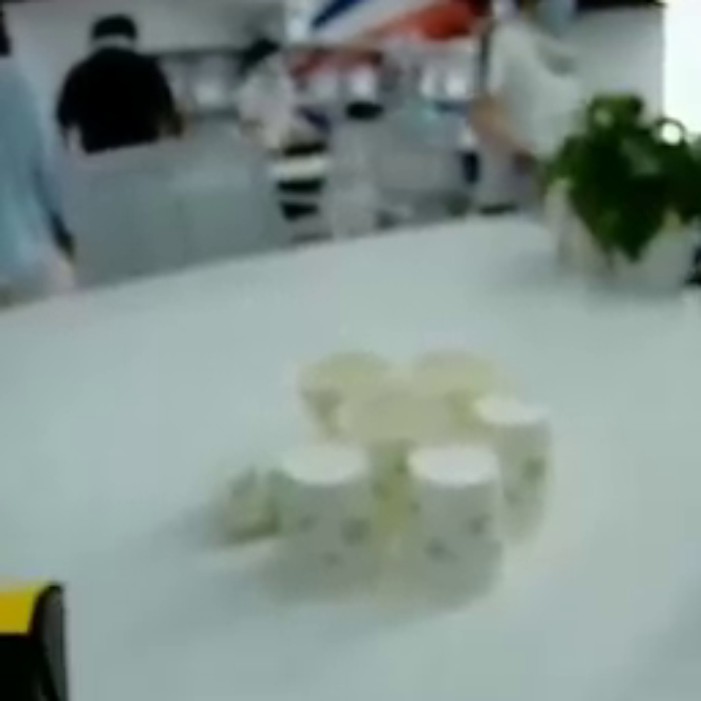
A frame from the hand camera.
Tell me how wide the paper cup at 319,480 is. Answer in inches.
2.1
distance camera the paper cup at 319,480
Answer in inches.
12.0
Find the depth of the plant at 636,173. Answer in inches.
29.5
